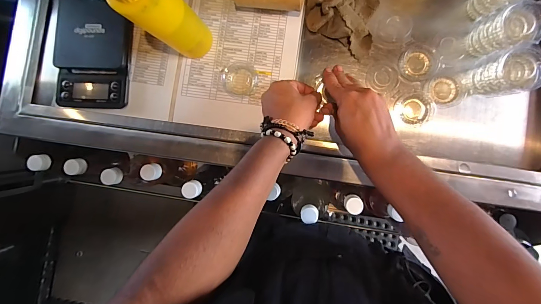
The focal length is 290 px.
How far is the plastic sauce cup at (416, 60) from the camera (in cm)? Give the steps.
Endpoints: (397, 63), (440, 63)
Real span ≈ 7.0 cm
Apparent span = 440 − 397 = 43 px
Depth = focal length × real span / apparent span = 290 × 7.0 / 43 = 47.2 cm
